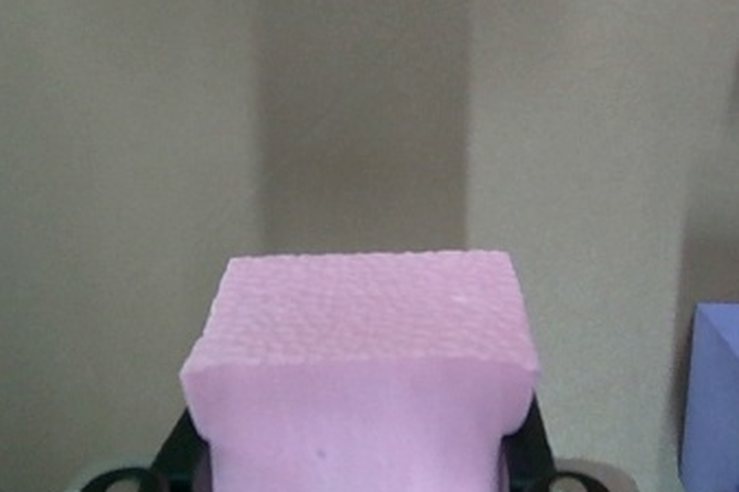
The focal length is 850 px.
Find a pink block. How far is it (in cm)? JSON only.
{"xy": [357, 383], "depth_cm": 12.9}
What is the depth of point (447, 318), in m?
0.143
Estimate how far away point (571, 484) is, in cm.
11.7
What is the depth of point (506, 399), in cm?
13.1
